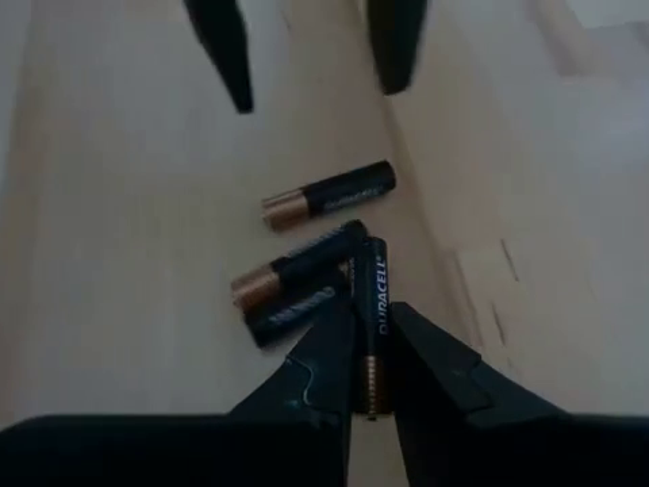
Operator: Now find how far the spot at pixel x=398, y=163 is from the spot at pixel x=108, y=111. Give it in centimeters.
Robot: About 10.7 centimeters, straight-line.
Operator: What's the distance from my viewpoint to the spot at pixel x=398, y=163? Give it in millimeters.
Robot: It's roughly 153 millimeters from the lens.
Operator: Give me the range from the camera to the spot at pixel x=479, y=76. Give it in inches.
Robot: The spot at pixel x=479, y=76 sits about 6.8 inches away.
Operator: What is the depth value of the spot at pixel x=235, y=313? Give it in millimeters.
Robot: Its depth is about 128 millimeters.
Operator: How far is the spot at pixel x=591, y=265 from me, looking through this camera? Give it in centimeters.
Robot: The camera is 13.7 centimeters from the spot at pixel x=591, y=265.
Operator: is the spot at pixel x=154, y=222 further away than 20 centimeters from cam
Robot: nope
